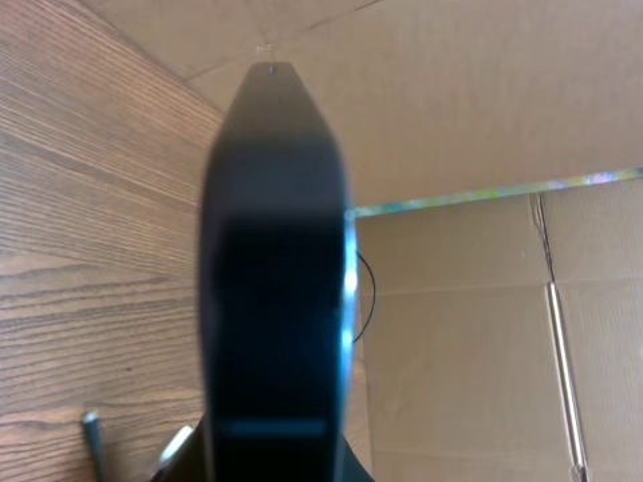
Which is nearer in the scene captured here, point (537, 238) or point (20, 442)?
point (20, 442)

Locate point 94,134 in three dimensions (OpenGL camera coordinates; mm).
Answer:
(-219, 103, -400)

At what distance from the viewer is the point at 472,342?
106.2 cm

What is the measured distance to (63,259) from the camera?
0.350 meters

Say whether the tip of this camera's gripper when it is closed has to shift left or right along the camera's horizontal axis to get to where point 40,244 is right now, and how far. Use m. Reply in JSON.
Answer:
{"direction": "left", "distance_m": 0.218}

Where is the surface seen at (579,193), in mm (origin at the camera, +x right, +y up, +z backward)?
(583, 108, -1044)

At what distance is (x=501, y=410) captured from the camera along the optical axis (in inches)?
39.89

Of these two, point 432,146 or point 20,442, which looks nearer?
point 20,442

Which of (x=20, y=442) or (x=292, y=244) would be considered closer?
(x=292, y=244)

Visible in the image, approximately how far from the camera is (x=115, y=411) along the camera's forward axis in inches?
14.93

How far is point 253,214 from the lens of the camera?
0.047 m

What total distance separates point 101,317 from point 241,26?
0.339 m

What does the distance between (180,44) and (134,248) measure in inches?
9.51

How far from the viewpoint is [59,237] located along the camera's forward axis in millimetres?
349

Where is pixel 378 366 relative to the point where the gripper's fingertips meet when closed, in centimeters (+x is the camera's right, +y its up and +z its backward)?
(15.3, -28.7, -103.8)

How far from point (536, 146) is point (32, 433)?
0.860m

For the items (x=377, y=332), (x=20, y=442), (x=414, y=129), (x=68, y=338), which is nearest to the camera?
(x=20, y=442)

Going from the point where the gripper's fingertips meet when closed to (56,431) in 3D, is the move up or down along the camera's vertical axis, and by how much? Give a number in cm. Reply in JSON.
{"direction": "down", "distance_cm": 11.8}

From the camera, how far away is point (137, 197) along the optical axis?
44.3cm

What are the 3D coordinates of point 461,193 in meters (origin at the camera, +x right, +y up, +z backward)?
(0.335, 0.115, -1.089)

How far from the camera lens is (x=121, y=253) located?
1.348 feet

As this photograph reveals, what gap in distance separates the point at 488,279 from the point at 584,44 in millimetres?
632

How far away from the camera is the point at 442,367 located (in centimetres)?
107.5

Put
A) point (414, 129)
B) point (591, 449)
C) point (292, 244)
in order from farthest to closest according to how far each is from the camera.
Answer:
point (591, 449) > point (414, 129) > point (292, 244)

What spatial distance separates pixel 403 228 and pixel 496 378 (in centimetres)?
41.9

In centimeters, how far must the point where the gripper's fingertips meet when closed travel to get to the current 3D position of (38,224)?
32.7
